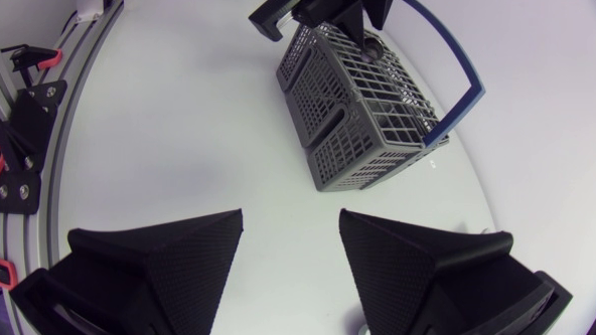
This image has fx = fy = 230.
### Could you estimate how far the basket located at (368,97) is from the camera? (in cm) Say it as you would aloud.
Twenty-one centimetres

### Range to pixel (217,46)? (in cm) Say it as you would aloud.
Thirty-three centimetres

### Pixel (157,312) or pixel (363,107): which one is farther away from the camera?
Pixel (363,107)

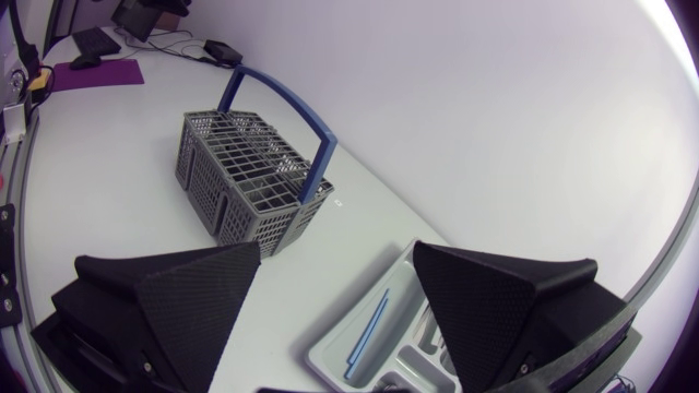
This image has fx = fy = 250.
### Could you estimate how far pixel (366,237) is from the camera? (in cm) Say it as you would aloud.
Fifty-two centimetres

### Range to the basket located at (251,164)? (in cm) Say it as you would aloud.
Thirty centimetres

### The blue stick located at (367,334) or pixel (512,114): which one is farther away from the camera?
Pixel (512,114)

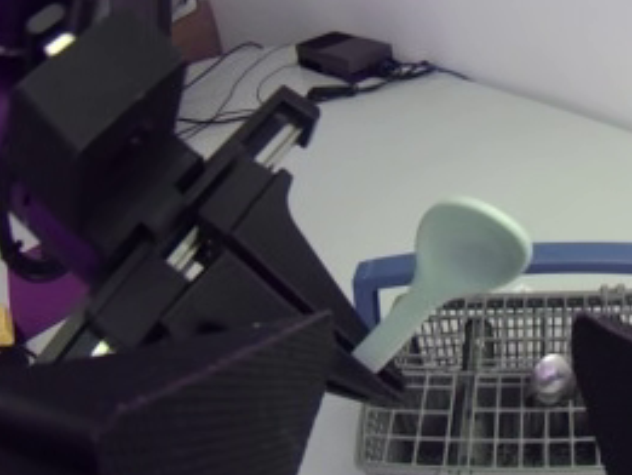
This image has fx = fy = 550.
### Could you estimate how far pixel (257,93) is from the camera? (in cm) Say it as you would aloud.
One hundred twenty-one centimetres

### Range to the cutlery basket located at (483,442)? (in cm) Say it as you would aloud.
Twenty-nine centimetres

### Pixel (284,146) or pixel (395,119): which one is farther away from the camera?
Pixel (395,119)

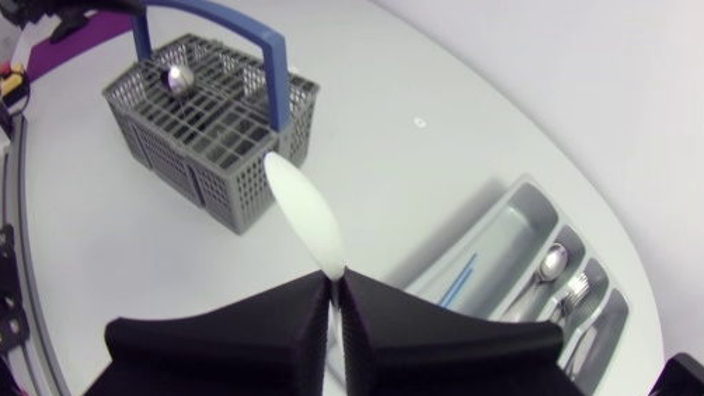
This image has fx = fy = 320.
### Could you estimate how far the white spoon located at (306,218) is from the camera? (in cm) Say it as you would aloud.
Nine centimetres

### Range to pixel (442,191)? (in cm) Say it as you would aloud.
Forty-three centimetres

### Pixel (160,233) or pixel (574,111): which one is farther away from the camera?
Pixel (574,111)

